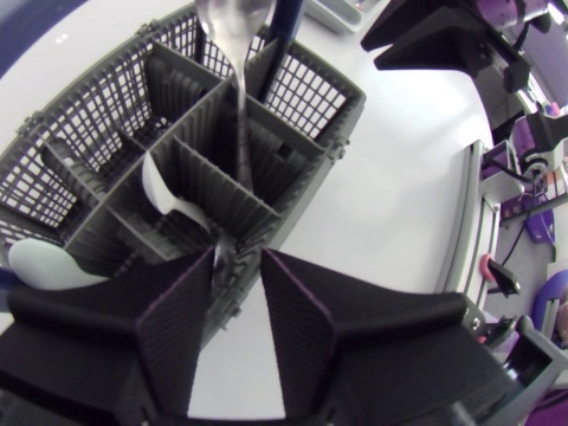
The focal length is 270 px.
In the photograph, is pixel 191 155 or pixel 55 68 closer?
pixel 191 155

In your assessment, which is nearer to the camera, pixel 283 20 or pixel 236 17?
pixel 236 17

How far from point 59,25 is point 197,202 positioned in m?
0.387

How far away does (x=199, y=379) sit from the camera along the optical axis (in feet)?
0.638

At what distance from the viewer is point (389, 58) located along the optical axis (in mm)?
163

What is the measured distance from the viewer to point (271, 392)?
0.211 metres

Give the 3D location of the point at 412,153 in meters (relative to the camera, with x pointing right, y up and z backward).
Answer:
(0.183, 0.079, -0.341)

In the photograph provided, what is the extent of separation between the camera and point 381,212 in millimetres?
295

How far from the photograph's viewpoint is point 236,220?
170mm

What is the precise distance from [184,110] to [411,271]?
293 millimetres

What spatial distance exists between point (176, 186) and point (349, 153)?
206 millimetres

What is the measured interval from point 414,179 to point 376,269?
138 mm

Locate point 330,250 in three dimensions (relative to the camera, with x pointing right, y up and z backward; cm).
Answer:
(4.7, -3.7, -26.3)

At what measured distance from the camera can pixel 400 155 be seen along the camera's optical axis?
13.02 inches

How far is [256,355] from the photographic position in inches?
8.49

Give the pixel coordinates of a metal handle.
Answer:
[225, 255]

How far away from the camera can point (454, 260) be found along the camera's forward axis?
0.968ft

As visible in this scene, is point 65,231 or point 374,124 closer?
point 65,231
